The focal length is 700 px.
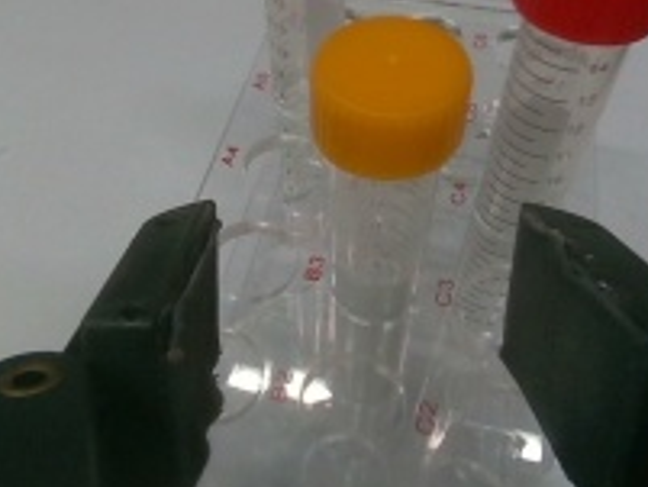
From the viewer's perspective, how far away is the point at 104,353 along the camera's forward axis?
0.233 ft

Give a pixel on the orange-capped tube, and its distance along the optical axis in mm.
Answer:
(388, 178), 92 mm

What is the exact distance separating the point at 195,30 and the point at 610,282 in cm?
23.7

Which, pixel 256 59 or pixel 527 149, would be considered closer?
pixel 527 149

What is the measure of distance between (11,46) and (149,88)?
6.6 cm

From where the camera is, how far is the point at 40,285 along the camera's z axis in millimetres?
210

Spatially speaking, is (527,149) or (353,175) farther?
(527,149)

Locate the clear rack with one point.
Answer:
(259, 237)

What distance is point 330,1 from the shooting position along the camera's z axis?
0.134m

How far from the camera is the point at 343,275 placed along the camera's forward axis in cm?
12.1

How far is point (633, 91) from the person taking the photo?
0.856 ft

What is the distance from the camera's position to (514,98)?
11.5 centimetres

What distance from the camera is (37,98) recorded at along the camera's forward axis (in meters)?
0.259

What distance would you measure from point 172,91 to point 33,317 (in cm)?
10.1

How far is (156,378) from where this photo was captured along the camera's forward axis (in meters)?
0.072

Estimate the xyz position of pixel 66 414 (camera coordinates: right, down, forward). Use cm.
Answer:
(-2.3, 1.5, 6.2)

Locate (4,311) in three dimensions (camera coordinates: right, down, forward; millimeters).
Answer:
(-95, 20, 205)

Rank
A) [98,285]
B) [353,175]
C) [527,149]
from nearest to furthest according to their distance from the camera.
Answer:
1. [353,175]
2. [527,149]
3. [98,285]

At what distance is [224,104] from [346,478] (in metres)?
0.144
